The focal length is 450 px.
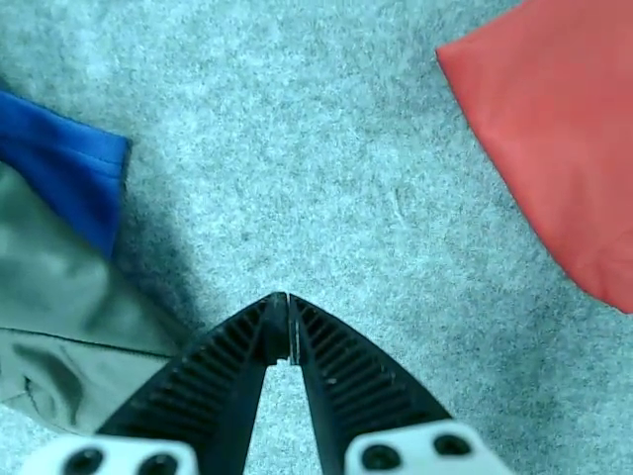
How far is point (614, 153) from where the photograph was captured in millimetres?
186

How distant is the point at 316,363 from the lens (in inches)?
3.96

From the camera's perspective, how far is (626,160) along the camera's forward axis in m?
0.186

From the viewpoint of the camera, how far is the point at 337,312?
22.1 centimetres

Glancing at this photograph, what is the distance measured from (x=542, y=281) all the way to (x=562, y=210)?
1.42 inches

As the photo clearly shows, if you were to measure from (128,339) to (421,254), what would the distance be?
0.132m

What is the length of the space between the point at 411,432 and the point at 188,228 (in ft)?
0.511

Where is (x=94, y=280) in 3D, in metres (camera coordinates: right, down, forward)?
(-0.078, 0.018, 0.170)

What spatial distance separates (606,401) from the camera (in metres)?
0.228

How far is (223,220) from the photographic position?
0.208m

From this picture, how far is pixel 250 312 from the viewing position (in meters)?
0.123

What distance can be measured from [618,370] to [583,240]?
7.8 cm

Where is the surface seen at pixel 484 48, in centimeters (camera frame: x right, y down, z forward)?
(7.0, -7.1, 17.6)

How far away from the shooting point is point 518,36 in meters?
0.175

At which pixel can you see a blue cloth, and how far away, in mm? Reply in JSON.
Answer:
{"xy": [59, 169], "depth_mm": 197}
